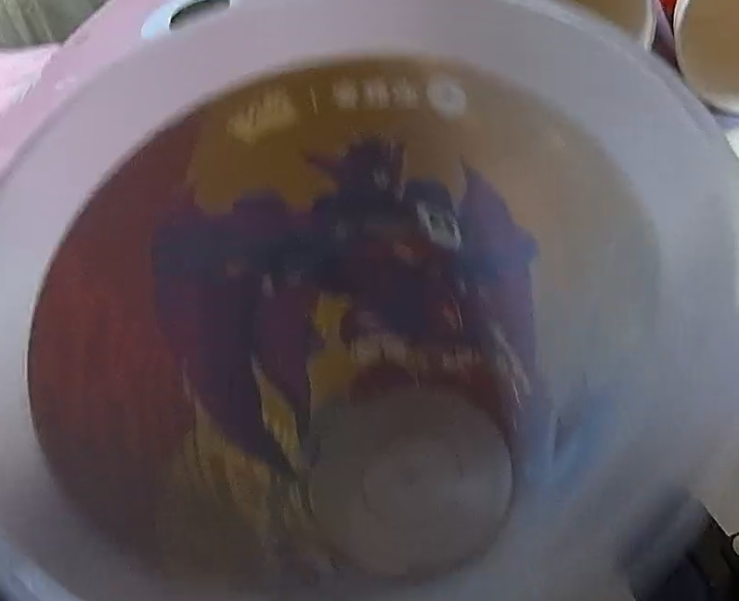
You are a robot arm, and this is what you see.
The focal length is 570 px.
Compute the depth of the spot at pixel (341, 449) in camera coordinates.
around 15.2 cm
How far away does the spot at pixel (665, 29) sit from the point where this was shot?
around 19.6 cm
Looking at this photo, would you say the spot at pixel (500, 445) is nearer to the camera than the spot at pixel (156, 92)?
no
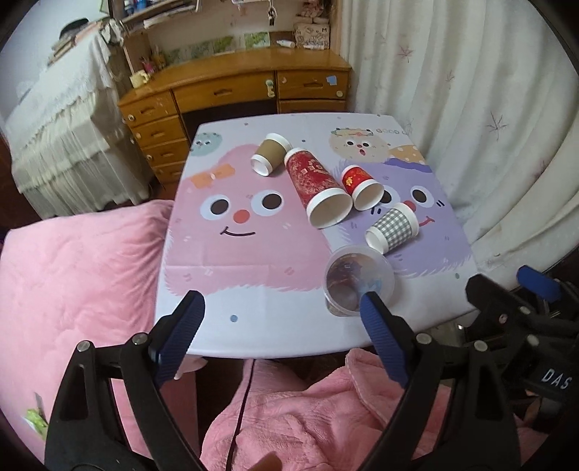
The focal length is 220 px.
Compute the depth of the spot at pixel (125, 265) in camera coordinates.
around 54.4 cm
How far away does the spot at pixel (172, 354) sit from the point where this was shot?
around 7.3 cm
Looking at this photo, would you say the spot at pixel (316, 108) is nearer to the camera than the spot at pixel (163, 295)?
no
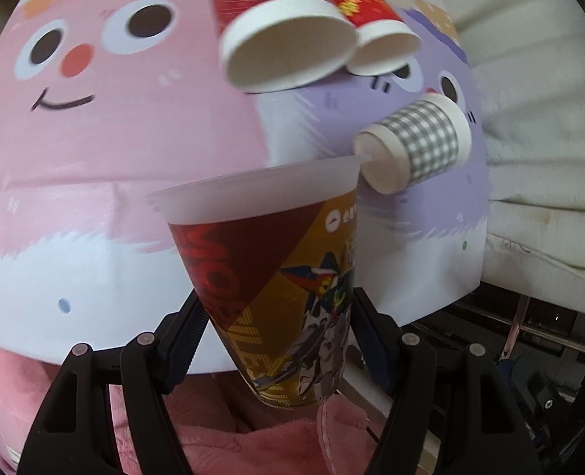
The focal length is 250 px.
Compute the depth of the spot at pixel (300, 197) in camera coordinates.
around 6.3 cm
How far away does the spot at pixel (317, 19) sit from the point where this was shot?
around 9.2 cm
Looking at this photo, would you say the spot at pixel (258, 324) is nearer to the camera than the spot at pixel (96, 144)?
yes
